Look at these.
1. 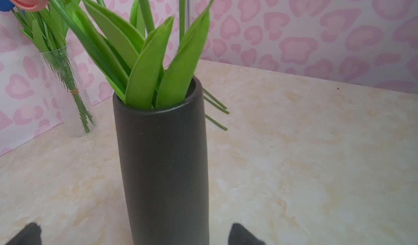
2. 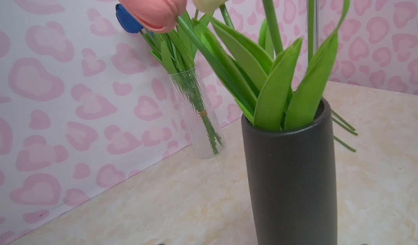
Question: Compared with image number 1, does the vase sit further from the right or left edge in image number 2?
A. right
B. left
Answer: B

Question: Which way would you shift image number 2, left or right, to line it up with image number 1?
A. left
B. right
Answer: A

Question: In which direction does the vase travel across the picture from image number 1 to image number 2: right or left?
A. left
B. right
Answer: B

